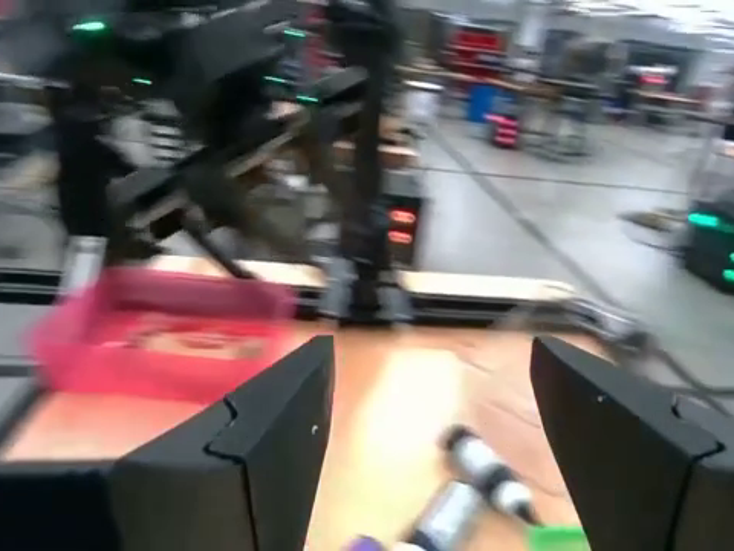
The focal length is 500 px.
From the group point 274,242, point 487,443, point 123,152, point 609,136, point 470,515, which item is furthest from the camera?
point 609,136

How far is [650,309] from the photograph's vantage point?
2.750 metres

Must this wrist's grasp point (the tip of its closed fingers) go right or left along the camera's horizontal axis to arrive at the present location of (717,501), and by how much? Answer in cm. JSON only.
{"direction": "right", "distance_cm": 2.3}

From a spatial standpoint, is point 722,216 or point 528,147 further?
point 528,147

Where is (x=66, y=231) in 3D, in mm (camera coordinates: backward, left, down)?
(-666, 392, -57)

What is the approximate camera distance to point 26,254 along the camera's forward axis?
101.11 inches

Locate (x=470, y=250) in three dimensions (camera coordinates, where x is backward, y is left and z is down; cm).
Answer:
(-323.9, -68.2, -16.7)

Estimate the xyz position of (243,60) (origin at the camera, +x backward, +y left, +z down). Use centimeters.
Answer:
(-30.3, 7.4, -13.0)

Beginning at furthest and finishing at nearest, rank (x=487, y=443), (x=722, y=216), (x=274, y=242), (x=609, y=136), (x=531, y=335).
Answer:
(x=609, y=136) → (x=722, y=216) → (x=531, y=335) → (x=487, y=443) → (x=274, y=242)

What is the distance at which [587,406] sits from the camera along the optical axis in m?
0.081

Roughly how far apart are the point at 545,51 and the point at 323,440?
6.310 m

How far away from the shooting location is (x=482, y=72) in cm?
572.5

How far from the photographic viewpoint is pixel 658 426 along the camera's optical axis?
0.064 m

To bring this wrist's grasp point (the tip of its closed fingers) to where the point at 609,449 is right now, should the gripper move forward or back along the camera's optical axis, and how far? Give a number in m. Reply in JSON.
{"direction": "back", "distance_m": 0.033}

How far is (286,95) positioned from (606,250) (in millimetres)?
3641

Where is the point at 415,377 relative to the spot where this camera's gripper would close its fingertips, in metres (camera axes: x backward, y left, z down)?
(-0.523, -0.046, 0.112)

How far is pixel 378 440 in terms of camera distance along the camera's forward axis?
20.75 inches

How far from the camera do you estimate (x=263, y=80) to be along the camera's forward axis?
312 mm

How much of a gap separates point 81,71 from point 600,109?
635.0 cm

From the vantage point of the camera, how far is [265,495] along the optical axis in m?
0.063

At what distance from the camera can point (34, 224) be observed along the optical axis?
2867 mm

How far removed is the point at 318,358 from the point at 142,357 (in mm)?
494

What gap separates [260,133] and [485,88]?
19.854 feet

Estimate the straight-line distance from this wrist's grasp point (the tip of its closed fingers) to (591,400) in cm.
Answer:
3.5

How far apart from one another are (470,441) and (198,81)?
0.397m

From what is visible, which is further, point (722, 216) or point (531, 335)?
point (722, 216)

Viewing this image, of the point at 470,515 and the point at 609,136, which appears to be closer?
the point at 470,515
